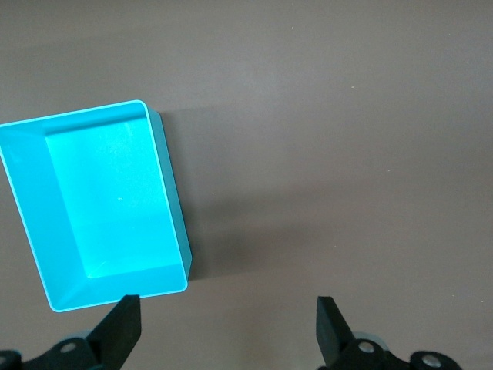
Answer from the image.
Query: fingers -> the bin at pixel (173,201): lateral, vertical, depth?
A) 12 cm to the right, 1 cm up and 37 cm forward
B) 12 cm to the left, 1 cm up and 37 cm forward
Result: B)
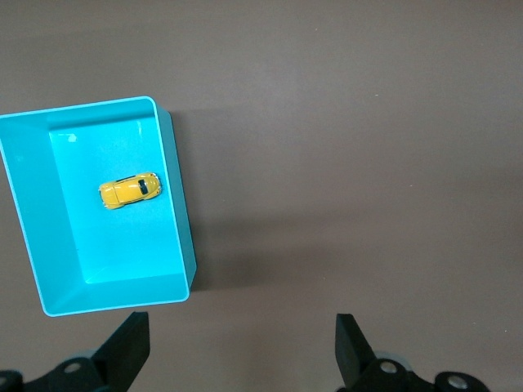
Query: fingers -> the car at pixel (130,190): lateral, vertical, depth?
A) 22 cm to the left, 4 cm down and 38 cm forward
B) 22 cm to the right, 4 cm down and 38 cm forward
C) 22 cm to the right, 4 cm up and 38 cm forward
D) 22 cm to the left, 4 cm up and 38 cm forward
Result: D)
